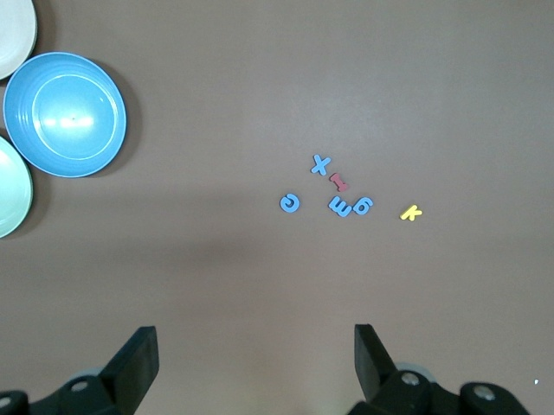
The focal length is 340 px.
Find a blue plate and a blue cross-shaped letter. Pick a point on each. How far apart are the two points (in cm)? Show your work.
Blue plate: at (64, 107), depth ~ 55.4 cm
Blue cross-shaped letter: at (320, 163), depth ~ 57.6 cm
Difference across the image ~ 43.9 cm
Depth difference = 57.6 - 55.4 = 2.2 cm
Distance = sqrt(difference across the image**2 + depth difference**2) = sqrt(43.9**2 + 2.2**2) = 44.0 cm
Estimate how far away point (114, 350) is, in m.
0.641
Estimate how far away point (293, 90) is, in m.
0.555
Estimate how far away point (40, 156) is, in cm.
55.7
